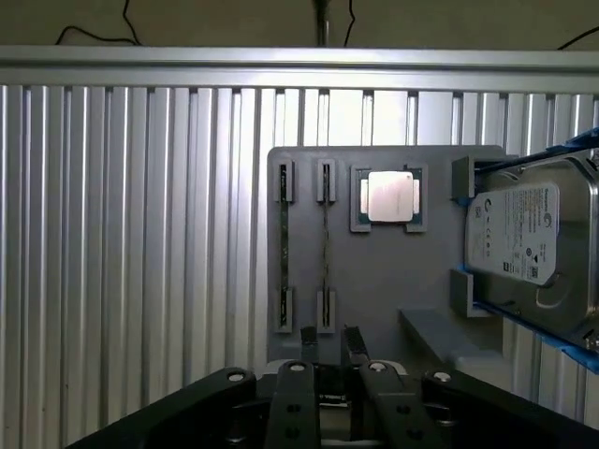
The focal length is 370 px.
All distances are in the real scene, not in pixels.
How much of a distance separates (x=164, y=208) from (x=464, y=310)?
27.2 centimetres

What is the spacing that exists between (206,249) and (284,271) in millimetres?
76

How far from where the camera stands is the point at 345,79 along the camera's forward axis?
0.327 meters

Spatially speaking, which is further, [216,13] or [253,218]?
[216,13]

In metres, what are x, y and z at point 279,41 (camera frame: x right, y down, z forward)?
(-0.061, -0.587, 1.149)

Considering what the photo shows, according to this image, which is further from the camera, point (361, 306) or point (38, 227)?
point (38, 227)

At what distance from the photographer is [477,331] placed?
1.044 feet

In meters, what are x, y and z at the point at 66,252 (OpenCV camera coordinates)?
(-0.218, 0.022, 0.344)

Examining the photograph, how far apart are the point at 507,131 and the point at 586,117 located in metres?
0.069

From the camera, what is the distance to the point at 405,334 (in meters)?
0.321

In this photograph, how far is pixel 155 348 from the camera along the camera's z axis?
0.341 metres

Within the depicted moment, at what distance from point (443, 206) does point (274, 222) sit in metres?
0.147

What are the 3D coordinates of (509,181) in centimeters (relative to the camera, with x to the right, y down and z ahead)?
(14.0, -3.2, 24.3)

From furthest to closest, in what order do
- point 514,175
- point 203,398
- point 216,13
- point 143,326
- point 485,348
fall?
point 216,13
point 143,326
point 485,348
point 514,175
point 203,398

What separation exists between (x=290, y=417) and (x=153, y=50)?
0.351 metres

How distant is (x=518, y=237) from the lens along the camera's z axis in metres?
0.232

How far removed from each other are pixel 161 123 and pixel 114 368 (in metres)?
0.232

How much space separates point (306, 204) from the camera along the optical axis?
32.3 centimetres

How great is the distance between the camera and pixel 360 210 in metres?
0.309

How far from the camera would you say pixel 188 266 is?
338mm

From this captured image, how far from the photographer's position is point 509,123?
32.1cm

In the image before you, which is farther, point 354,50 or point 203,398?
point 354,50

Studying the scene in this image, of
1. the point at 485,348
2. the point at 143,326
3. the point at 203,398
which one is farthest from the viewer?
the point at 143,326
